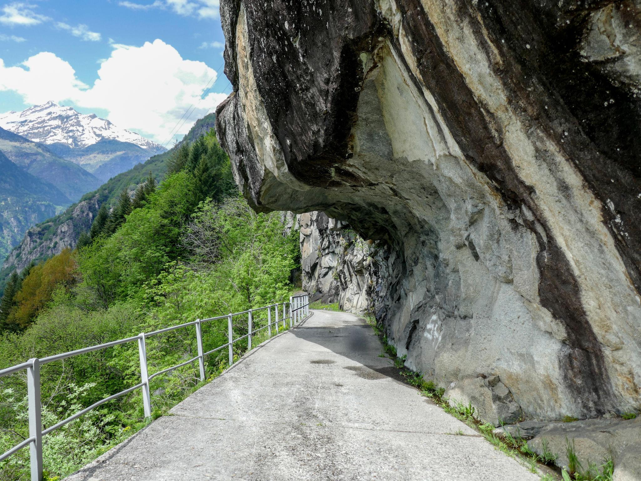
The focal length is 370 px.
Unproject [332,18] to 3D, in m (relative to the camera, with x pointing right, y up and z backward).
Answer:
(0.17, 3.06, -5.12)

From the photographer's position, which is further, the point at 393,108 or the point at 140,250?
the point at 140,250

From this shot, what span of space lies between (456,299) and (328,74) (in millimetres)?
4385

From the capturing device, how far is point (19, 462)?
7.79m

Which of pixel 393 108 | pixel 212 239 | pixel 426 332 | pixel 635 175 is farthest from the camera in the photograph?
pixel 212 239

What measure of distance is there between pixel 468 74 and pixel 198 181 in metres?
40.5

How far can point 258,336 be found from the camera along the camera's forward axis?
13.6m

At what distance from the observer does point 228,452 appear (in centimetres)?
383

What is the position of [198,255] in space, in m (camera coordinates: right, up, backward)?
(-9.13, -1.09, -27.73)

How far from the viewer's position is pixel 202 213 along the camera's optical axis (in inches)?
1085

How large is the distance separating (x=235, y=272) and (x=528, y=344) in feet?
44.8

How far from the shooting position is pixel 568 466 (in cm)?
347

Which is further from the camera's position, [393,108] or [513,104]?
[393,108]

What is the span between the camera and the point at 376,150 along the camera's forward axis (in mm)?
6590

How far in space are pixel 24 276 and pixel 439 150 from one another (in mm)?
72020

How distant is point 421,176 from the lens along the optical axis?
262 inches

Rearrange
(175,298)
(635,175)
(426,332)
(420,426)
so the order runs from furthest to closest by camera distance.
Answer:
(175,298), (426,332), (420,426), (635,175)

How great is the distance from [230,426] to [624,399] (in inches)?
166

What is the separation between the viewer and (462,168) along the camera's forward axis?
4.93 meters

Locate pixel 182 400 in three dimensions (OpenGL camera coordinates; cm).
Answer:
(-211, -244, -566)

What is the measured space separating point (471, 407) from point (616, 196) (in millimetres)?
3390

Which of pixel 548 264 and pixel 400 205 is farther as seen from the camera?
pixel 400 205

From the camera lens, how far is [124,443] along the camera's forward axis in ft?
13.1
